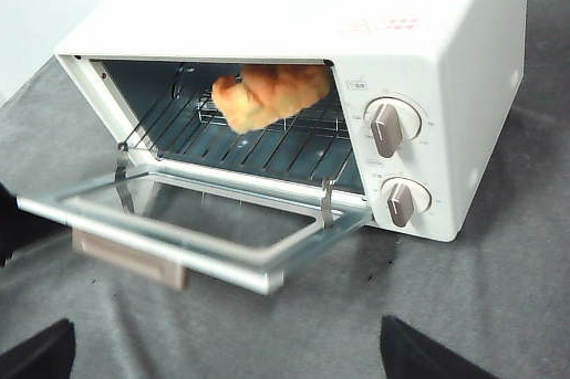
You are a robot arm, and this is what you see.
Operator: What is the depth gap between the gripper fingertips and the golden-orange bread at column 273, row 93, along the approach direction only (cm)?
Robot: That'd be 28.7 centimeters.
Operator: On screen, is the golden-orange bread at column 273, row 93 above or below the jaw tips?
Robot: The golden-orange bread at column 273, row 93 appears above the jaw tips in the image.
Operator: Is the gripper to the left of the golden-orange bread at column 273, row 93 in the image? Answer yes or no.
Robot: yes
